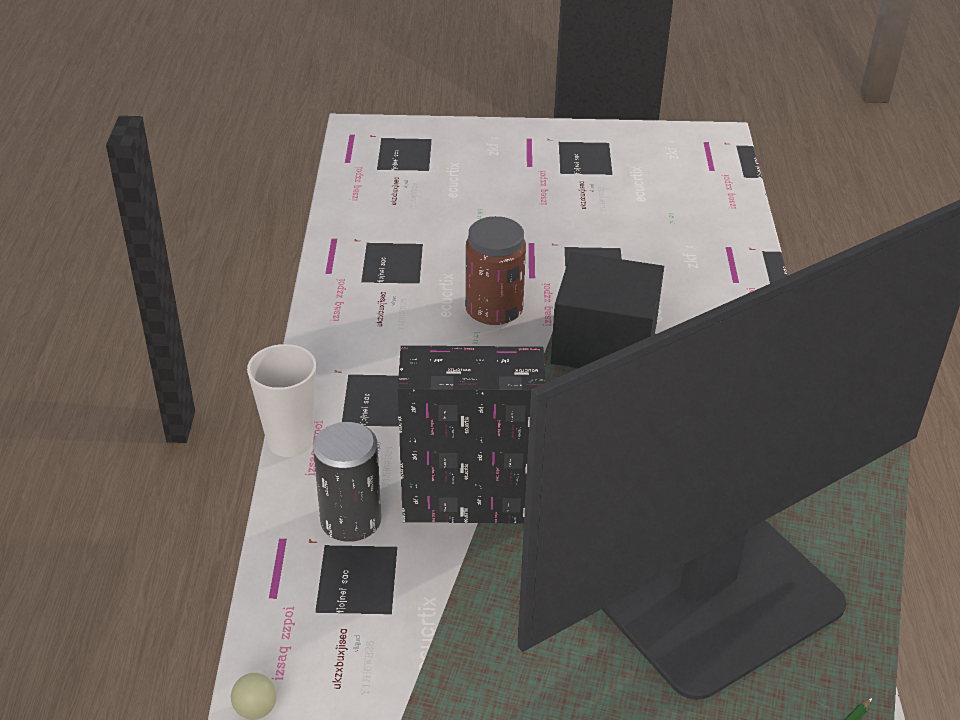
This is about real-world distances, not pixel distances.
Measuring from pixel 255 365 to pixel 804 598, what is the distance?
638 mm

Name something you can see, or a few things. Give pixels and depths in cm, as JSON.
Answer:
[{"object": "monitor", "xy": [729, 456], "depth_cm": 117.0}, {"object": "cup", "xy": [285, 404], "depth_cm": 142.0}]

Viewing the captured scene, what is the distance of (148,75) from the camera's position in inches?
155.45

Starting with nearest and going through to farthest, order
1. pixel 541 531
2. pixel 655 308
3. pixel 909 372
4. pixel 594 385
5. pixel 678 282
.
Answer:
pixel 594 385 < pixel 541 531 < pixel 909 372 < pixel 655 308 < pixel 678 282

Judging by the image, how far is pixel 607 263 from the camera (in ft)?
5.283

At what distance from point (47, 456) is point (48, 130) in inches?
52.45

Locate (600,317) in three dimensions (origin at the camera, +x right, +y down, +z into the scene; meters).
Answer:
(0.143, -0.050, 1.546)

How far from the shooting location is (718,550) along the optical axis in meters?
1.287

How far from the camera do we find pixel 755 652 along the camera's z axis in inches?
50.35

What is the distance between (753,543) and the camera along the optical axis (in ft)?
4.542

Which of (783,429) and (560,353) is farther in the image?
(560,353)

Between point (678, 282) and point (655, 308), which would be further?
point (678, 282)

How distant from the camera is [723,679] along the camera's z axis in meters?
1.255

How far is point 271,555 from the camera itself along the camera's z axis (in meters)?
1.376

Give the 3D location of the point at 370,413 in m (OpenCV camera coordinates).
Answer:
(-0.130, 0.063, 1.541)

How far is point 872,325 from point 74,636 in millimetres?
1720

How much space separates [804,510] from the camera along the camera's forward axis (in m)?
1.435

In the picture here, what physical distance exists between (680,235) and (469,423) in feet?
2.073
